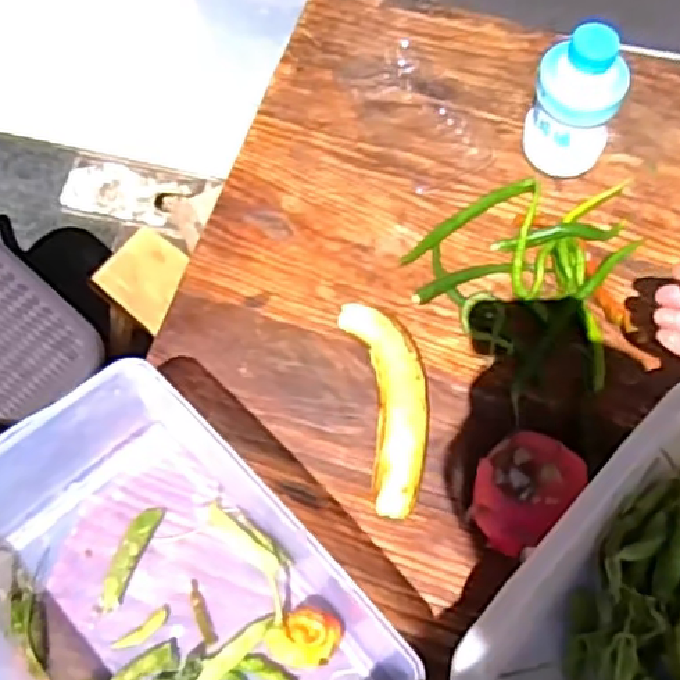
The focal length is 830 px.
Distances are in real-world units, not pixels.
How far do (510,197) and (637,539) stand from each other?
1.091ft

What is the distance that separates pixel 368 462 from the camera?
0.67 metres

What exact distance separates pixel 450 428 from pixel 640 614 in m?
0.21

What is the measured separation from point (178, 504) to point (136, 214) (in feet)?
3.61

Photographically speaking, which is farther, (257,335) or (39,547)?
(257,335)

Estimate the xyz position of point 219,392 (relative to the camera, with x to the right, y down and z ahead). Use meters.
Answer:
(-0.099, 0.046, 0.702)

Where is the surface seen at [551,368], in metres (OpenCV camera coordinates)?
(0.181, 0.026, 0.699)

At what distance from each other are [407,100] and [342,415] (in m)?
0.34

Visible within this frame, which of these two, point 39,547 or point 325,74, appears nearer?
point 39,547

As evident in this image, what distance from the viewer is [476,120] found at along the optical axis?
83.2cm

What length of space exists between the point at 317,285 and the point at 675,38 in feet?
1.65

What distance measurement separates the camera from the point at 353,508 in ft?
2.15

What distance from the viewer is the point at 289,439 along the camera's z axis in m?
0.68

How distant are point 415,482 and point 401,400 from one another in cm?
6.7

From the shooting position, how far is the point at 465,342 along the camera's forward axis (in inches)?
28.36

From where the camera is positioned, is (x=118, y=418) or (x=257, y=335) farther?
(x=257, y=335)

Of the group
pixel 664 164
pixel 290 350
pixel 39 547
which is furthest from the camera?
pixel 664 164

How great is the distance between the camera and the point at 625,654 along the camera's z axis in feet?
1.81

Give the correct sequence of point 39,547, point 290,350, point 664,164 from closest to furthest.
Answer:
point 39,547 < point 290,350 < point 664,164

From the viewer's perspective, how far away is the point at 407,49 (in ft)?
2.87

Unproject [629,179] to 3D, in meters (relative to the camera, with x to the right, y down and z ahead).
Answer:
(0.272, -0.146, 0.784)

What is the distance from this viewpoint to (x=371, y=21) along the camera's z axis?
0.89 meters

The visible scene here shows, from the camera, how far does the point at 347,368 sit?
707 mm
